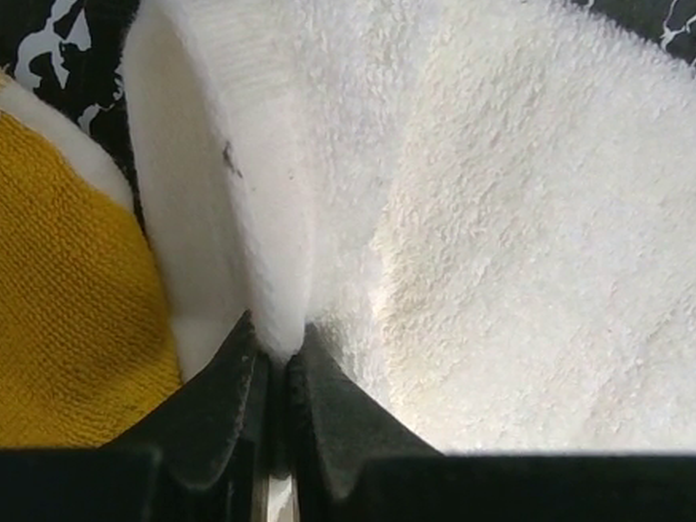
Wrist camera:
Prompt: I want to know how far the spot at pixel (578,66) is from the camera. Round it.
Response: 15 cm

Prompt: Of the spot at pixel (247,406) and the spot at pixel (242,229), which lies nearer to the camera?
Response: the spot at pixel (247,406)

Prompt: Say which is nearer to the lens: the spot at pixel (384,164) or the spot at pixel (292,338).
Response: the spot at pixel (292,338)

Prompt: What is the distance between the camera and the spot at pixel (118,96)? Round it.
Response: 12 cm

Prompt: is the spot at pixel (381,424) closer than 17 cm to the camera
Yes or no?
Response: yes

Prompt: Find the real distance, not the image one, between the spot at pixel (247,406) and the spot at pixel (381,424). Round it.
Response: 2 cm

